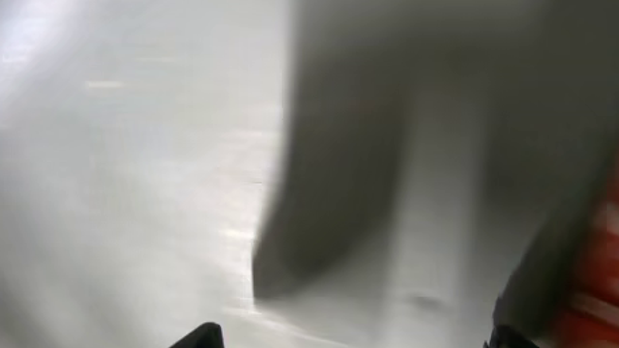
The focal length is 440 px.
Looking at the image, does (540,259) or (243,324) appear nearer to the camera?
(540,259)

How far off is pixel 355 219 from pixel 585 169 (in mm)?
49

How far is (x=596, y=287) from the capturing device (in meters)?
0.08

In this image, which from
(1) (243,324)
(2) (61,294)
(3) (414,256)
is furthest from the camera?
(2) (61,294)

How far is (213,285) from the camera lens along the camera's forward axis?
0.12 metres

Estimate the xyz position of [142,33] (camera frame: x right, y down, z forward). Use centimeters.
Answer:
(-3.8, -3.2, 10.6)

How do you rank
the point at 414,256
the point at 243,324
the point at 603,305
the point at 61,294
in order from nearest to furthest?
the point at 603,305, the point at 414,256, the point at 243,324, the point at 61,294

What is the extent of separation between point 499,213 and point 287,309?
0.192 ft

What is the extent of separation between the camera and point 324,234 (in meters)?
0.10

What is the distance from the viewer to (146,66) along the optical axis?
0.353 ft

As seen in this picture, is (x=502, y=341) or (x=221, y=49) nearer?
(x=502, y=341)

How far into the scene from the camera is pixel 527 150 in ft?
0.28

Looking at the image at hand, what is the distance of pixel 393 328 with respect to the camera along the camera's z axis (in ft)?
0.35

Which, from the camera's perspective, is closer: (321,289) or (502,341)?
(502,341)

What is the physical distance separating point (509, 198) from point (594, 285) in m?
0.02

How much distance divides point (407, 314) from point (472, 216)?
0.098 ft

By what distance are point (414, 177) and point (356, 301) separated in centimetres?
3.5

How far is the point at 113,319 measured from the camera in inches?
5.35

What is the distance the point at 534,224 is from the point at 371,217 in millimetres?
35

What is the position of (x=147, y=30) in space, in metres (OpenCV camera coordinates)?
(-0.036, -0.033, 0.105)

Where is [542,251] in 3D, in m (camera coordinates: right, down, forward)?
(0.050, 0.017, 0.088)

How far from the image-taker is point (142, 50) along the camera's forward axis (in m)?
0.11

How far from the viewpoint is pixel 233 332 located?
0.12 m
